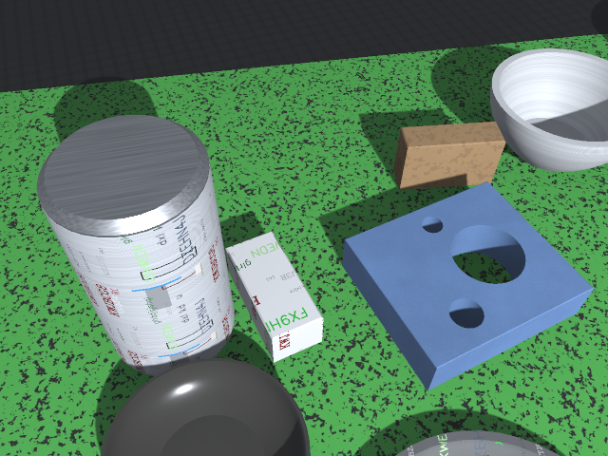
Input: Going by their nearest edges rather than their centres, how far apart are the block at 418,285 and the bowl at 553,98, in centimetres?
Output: About 3.9 cm
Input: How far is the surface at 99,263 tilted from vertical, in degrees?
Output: About 0°
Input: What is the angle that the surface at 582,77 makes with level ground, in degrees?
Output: About 71°
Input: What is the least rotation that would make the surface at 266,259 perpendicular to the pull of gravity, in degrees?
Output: About 0°
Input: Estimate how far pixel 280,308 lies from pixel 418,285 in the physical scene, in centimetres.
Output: About 7.3 cm
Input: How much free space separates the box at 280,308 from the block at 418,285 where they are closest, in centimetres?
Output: About 3.4 cm
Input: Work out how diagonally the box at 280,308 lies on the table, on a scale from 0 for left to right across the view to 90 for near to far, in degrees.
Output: About 64°
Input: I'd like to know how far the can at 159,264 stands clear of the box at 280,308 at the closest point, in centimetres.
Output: About 0.6 cm
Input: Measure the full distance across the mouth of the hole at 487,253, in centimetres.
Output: About 4.1 cm
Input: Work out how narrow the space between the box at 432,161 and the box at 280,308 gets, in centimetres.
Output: About 9.8 cm
